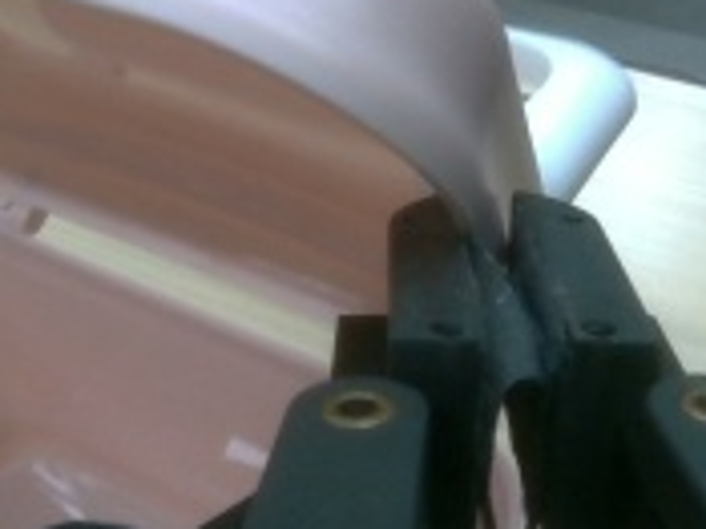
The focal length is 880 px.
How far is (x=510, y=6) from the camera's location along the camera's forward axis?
5.912 ft

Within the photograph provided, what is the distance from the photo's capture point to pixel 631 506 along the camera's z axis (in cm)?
7.6

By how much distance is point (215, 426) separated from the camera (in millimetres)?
307

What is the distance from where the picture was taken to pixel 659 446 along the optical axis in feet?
0.214

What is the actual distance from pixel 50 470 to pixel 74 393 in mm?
45

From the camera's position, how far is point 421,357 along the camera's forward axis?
7.5cm

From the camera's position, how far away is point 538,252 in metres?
0.090

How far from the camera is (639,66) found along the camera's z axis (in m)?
1.626

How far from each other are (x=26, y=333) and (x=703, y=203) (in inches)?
13.31

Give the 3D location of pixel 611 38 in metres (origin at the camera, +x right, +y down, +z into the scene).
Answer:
(0.516, -0.451, 1.698)

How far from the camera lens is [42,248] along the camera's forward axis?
11.47 inches

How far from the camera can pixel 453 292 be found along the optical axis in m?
0.083

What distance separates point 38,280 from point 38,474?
0.328ft

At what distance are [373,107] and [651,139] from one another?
0.454 m

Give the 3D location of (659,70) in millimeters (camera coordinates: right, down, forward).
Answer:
(584, -368, 1616)

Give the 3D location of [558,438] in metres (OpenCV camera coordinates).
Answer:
(0.018, 0.015, 0.076)
